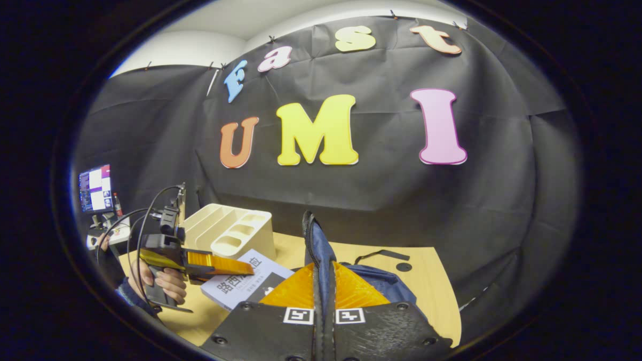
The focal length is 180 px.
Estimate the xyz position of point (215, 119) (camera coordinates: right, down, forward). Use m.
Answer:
(-0.719, -0.504, 0.983)

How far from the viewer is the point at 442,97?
41.6 cm

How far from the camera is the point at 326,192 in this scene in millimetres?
654

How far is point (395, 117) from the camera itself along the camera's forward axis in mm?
529

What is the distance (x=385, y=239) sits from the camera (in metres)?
0.603

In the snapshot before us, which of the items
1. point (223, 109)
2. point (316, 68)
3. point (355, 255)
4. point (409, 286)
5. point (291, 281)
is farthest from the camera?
point (223, 109)

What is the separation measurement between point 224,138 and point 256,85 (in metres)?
0.408

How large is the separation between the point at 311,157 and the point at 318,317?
2.119 feet

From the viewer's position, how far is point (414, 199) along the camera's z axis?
1.714ft

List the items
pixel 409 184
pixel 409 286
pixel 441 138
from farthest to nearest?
pixel 409 184
pixel 441 138
pixel 409 286

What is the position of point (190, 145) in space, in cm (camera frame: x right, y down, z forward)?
(-96.4, -33.3, 101.3)

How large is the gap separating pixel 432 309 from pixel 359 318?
43.4 centimetres

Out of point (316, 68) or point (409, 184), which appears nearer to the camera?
point (409, 184)

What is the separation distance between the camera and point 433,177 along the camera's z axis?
0.480 meters

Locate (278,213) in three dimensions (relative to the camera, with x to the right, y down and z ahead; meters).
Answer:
(-0.191, 0.163, 0.764)

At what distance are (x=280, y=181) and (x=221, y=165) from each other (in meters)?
0.476

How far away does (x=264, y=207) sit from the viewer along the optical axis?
79.3cm

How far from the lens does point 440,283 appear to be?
13.35 inches

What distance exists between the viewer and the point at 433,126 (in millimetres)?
447

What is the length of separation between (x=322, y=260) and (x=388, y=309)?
78 mm

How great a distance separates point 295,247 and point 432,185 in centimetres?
57.5

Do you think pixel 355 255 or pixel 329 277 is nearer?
pixel 329 277
